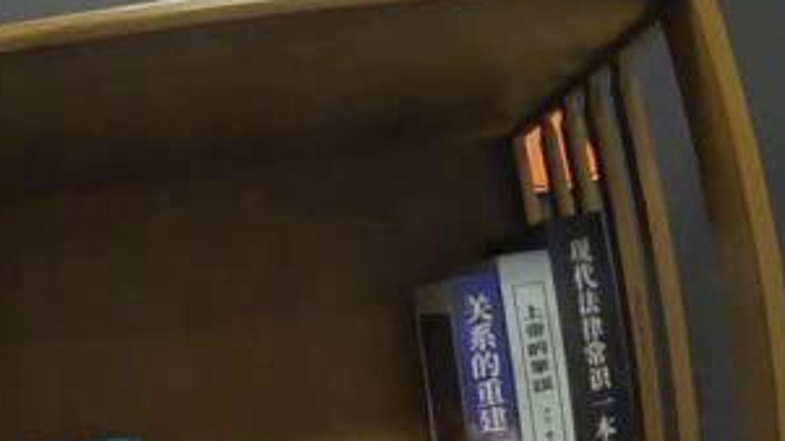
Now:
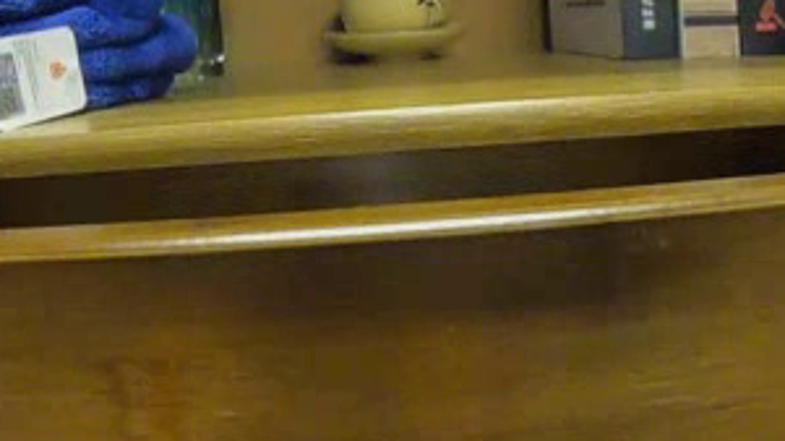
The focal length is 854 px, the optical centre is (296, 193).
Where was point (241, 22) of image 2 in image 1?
out of view
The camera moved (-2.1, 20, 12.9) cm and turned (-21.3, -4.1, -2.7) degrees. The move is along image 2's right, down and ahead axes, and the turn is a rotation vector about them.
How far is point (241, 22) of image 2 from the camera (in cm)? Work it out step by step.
Same point in image 1: out of view, so can't triangulate
Depth ≈ 61.9 cm
